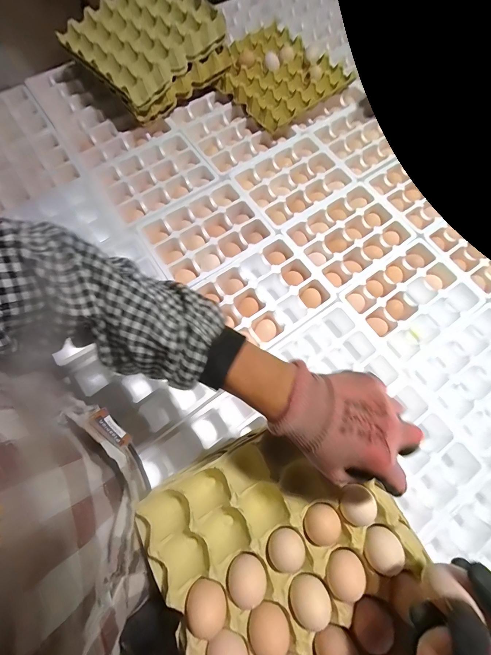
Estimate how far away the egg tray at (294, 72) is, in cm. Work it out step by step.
Edges: (233, 41), (323, 102)
Real size ≈ 27.7 cm
Size in pixels = √((323 - 233)² + (102 - 41)²) = 109 px
Focal length ≈ 280 px
Distance from the camera = focal length · real size / size in pixels = 280 · 27.7 / 109 = 71.2 cm
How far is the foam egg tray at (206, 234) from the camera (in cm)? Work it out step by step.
Edges: (161, 259), (250, 207)
Real size ≈ 22.5 cm
Size in pixels = √((250 - 161)² + (259 - 207)²) = 103 px
Distance from the camera = focal length · real size / size in pixels = 280 · 22.5 / 103 = 61.2 cm
